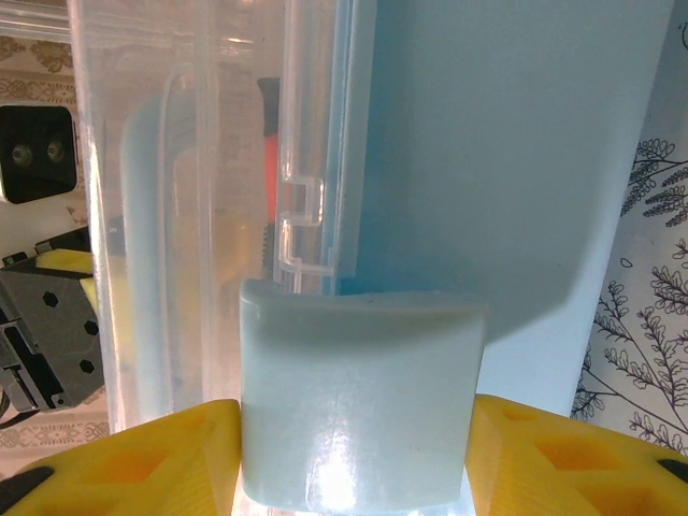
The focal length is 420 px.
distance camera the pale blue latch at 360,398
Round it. It's roughly 8 cm from the lens.
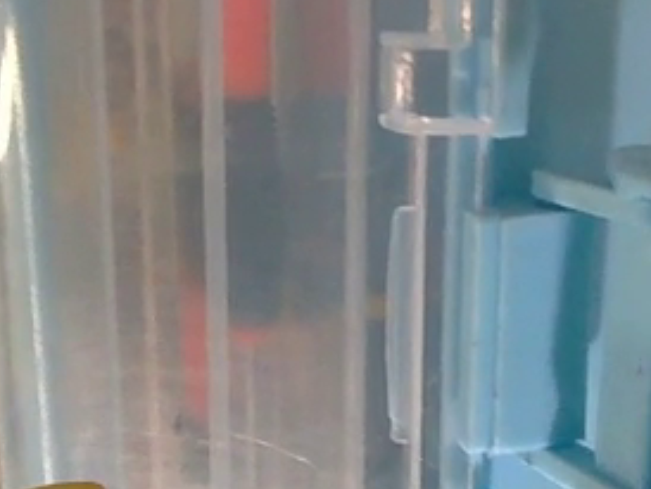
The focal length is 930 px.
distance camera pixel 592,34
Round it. It's roughly 11 cm from the lens.
